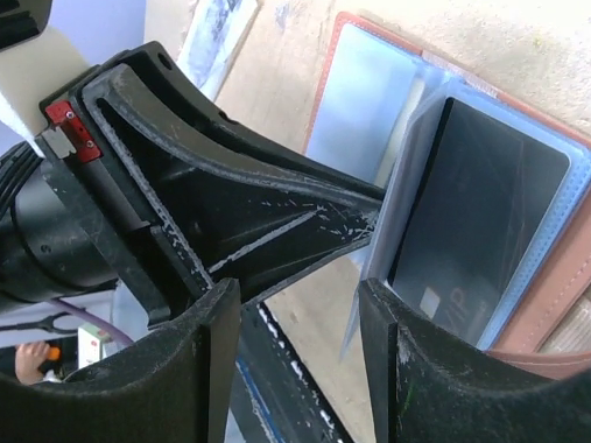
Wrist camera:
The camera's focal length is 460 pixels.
If I'm looking through this camera, how far away is the point at [416, 69]?
Answer:
About 191 millimeters.
How far off is the point at [47, 62] from whoever took this picture?
Answer:
About 157 millimeters.
Am I right that the point at [456, 308] is closer to the camera than the point at [442, 403], or not?
Answer:
No.
Looking at this photo, what's the depth of the point at [281, 117]?
Answer:
About 291 millimeters.
Which has the larger depth value, the point at [396, 310] or the point at [245, 171]?
Answer:
The point at [245, 171].
